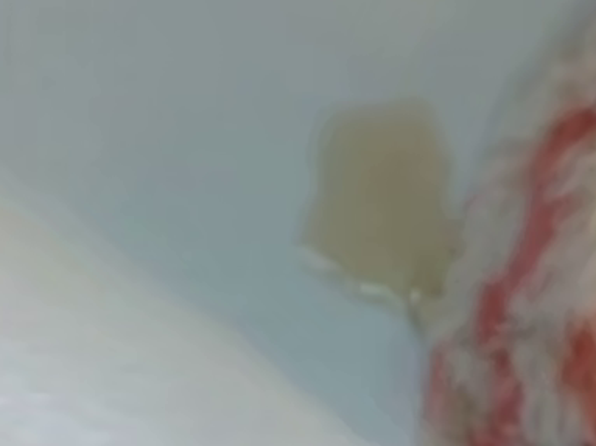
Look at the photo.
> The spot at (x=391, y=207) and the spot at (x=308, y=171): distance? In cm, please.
1.4 cm
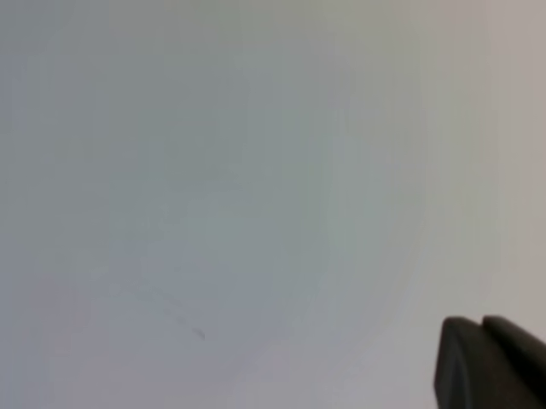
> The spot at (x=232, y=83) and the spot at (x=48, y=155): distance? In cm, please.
13.9 cm
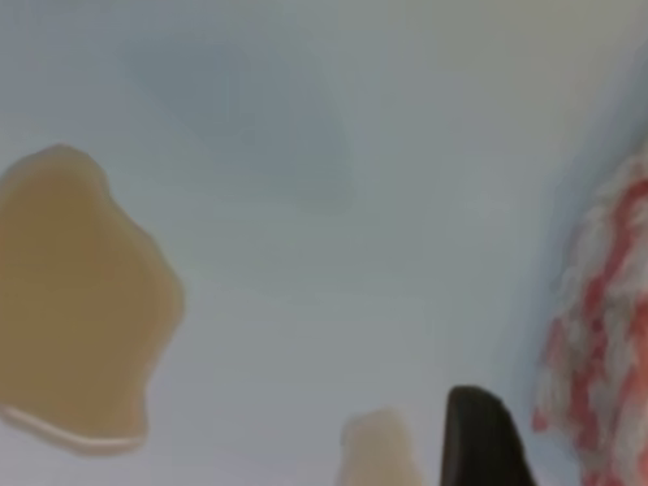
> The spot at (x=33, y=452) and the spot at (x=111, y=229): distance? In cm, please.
6.7 cm
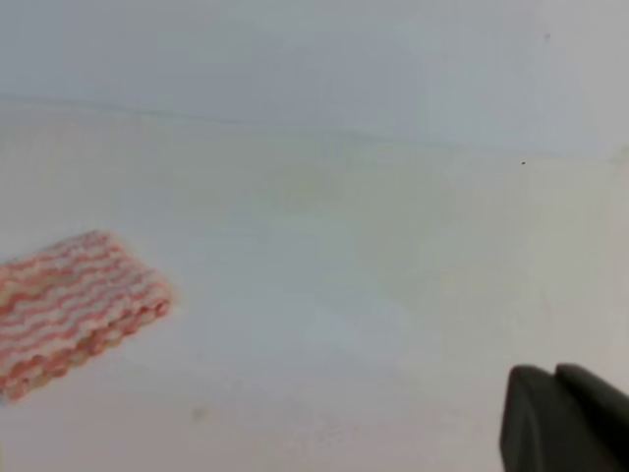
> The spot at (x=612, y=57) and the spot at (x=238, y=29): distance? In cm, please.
34.2 cm
